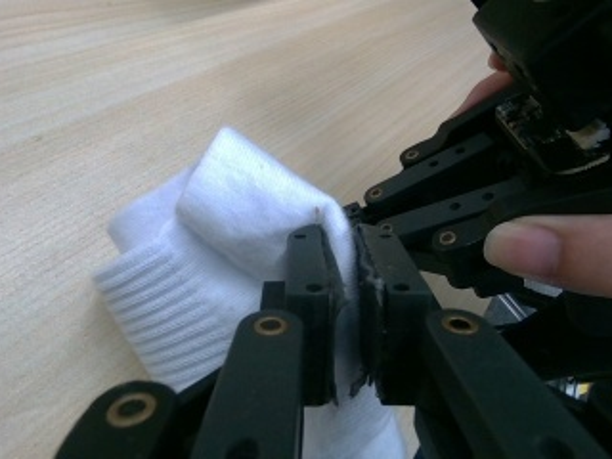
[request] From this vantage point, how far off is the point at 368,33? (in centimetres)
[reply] I'd estimate 28.6 cm.
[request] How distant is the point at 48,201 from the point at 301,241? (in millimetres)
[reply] Estimated: 104 mm.
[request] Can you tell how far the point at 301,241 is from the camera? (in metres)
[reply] Roughly 0.087 m.
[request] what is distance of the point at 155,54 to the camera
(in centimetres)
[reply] Somewhere near 18.8 cm.
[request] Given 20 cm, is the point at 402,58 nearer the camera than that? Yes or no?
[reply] no
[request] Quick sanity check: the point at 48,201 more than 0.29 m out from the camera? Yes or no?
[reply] no
